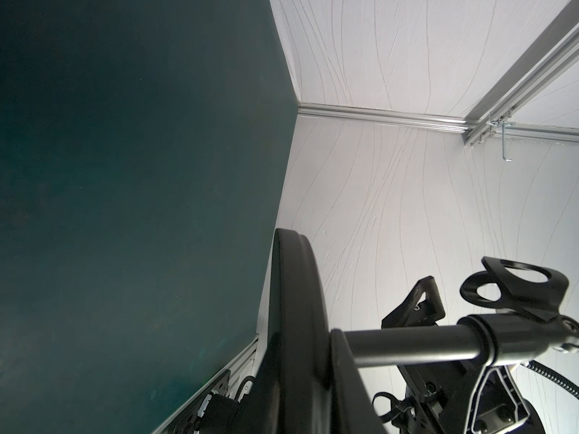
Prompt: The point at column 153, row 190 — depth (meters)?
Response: 0.280 meters

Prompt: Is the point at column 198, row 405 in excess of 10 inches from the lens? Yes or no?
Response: Yes

